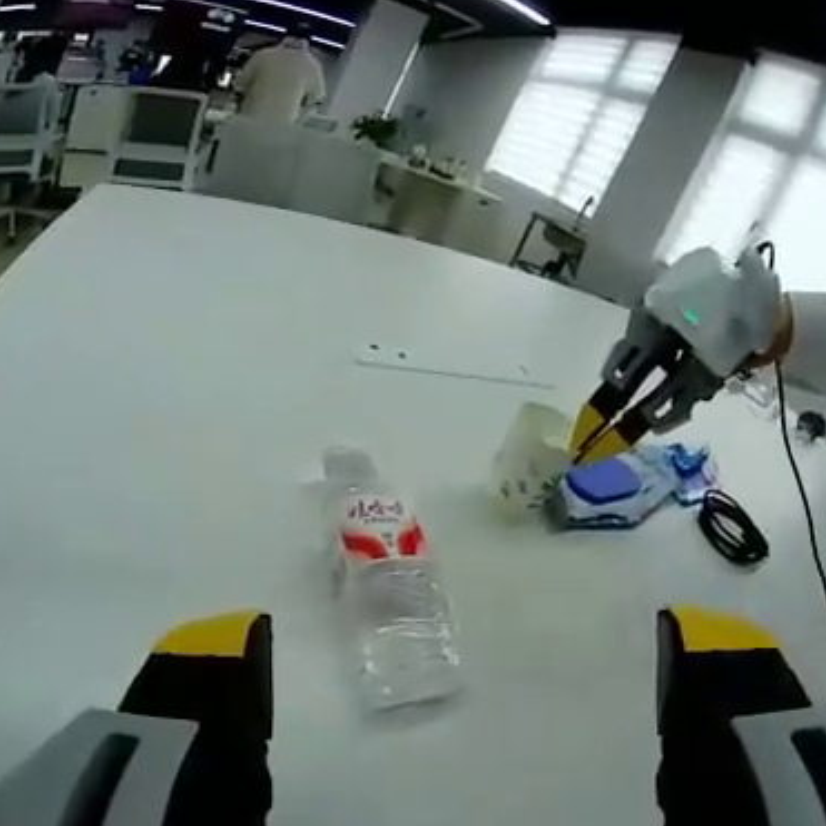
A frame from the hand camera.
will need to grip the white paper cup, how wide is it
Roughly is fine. 0.05 metres
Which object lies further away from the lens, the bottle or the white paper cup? The white paper cup
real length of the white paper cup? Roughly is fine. 0.09 metres
